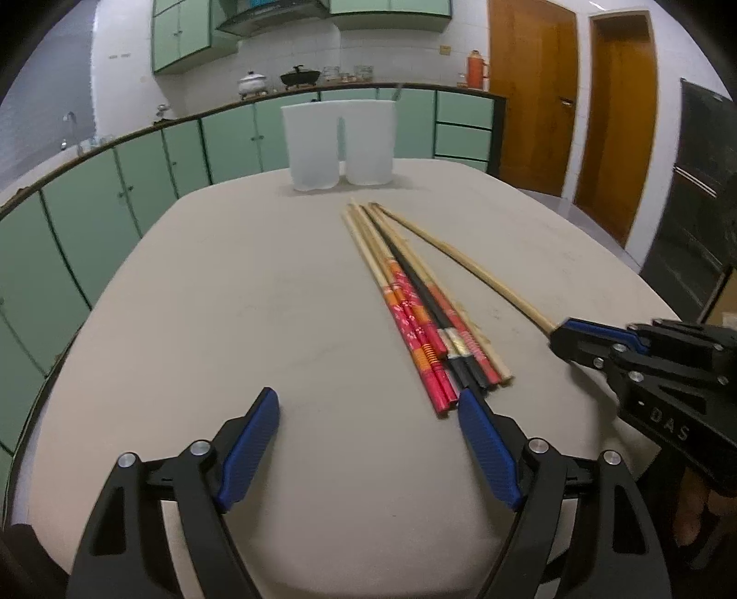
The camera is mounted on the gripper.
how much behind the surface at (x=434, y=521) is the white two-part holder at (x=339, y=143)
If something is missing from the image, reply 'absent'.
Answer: 23.6 cm
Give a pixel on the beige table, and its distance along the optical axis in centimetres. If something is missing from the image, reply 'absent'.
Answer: (x=207, y=323), 16.3 cm
